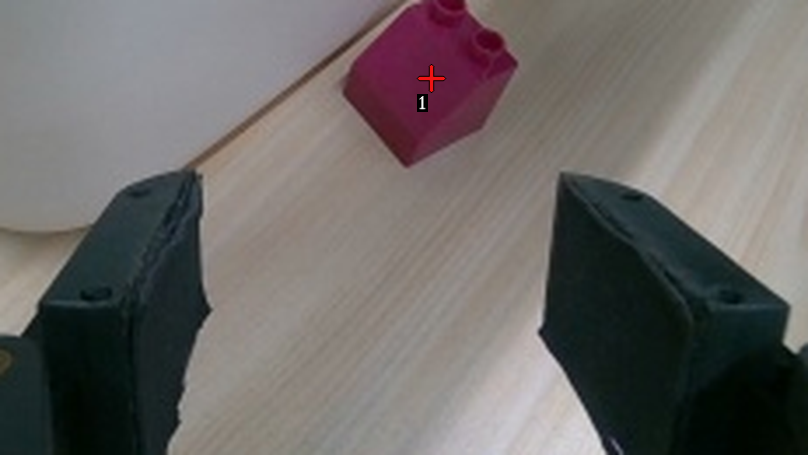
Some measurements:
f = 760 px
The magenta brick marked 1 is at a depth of 207 millimeters.
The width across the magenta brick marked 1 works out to 43 millimeters.
